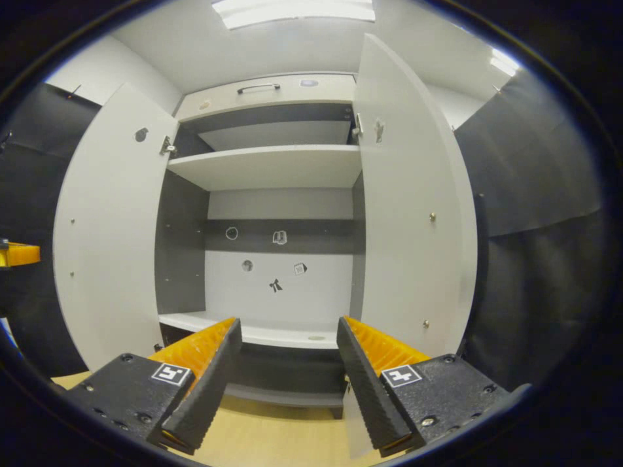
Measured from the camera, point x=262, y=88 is 18.0 in away.
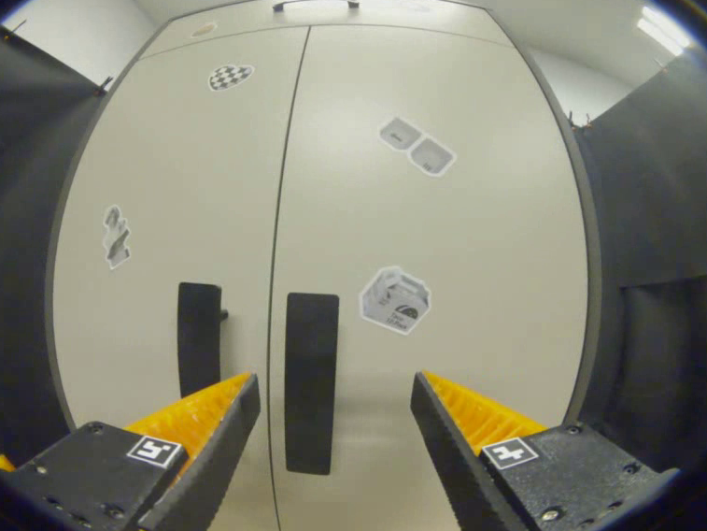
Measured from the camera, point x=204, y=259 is 7.6 in away.
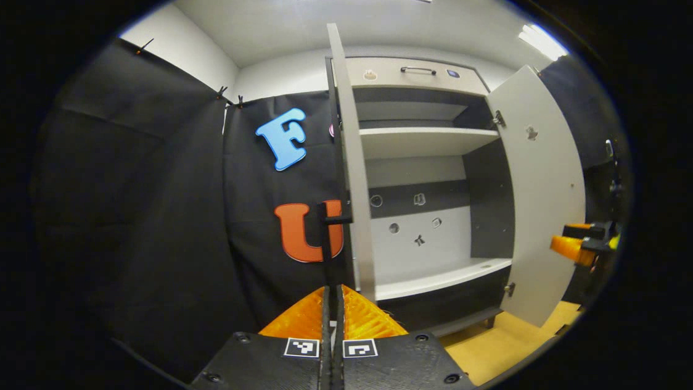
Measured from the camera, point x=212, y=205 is 24.0 in away.
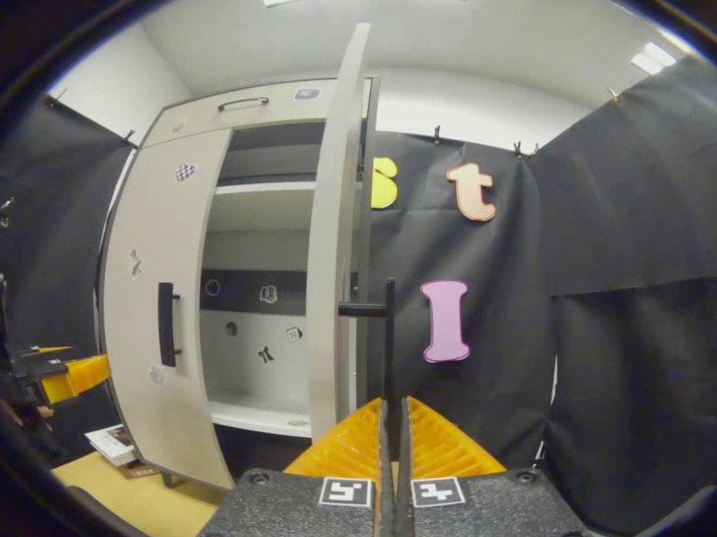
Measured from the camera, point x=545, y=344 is 22.6 in away.
